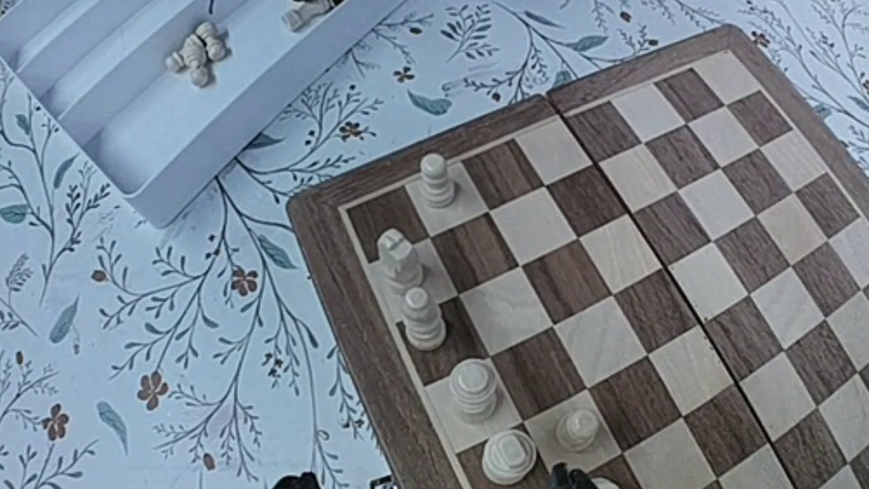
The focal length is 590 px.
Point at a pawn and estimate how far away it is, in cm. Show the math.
Location: (437, 188)
Opposite edges: (438, 155), (438, 207)
Size in pixels = 207 - 155 = 52 px
True size: about 2.4 cm
Distance from the camera = focal length * true size / size in pixels = 590 * 2.4 / 52 = 27.2 cm
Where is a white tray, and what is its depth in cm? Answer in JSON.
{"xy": [91, 40], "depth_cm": 38.7}
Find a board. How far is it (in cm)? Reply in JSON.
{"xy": [665, 257], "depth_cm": 25.0}
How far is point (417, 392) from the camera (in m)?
0.23
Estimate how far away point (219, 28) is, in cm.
38.6
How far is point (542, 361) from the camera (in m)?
0.23
